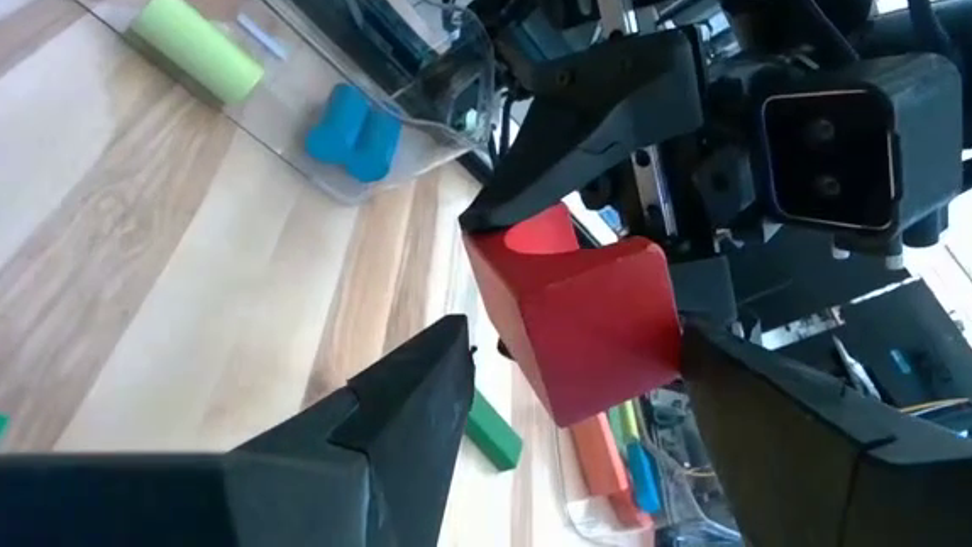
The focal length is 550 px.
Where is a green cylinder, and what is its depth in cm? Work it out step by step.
Position in the image: (170, 24)
Edges: (181, 69), (216, 27)
Span in the image = √((216 - 181)² + (69 - 27)²) = 55 px
True span ≈ 2.9 cm
Depth = focal length · true span / span in the image = 550 · 2.9 / 55 = 29.0 cm
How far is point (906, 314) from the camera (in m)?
2.759
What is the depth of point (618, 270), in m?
0.102
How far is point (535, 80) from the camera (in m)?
0.189
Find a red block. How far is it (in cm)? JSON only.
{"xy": [579, 303], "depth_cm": 10.2}
